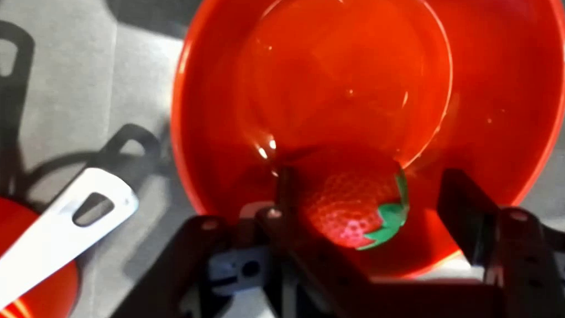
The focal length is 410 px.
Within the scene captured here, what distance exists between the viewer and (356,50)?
17.3cm

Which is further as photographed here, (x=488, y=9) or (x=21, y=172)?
(x=21, y=172)

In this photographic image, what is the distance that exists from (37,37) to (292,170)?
114 mm

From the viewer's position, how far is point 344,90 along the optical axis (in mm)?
178

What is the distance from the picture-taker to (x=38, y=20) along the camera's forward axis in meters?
0.162

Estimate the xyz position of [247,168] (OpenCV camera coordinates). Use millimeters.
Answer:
(-15, 4, 171)

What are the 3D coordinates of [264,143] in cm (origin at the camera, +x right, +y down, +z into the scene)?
(-0.8, -0.7, 17.7)

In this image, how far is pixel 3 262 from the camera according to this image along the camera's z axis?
0.135 meters

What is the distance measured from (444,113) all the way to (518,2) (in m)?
0.058

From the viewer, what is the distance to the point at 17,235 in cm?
16.4

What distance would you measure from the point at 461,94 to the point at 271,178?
0.094 m

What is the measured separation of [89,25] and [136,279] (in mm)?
122

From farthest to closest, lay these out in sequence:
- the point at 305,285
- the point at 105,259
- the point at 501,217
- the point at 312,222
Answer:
1. the point at 105,259
2. the point at 312,222
3. the point at 501,217
4. the point at 305,285

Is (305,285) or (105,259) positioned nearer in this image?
(305,285)

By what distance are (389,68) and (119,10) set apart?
115 millimetres

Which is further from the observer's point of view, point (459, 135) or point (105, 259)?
point (105, 259)

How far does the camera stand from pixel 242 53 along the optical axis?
157mm

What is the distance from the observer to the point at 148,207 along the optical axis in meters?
0.195

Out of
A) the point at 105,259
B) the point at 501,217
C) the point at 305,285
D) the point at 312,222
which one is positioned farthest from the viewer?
the point at 105,259

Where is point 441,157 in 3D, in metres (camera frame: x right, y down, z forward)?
(0.074, -0.001, 0.185)

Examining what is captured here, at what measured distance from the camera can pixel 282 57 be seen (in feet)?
0.548

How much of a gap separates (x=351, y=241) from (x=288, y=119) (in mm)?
60

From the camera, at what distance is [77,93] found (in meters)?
0.173
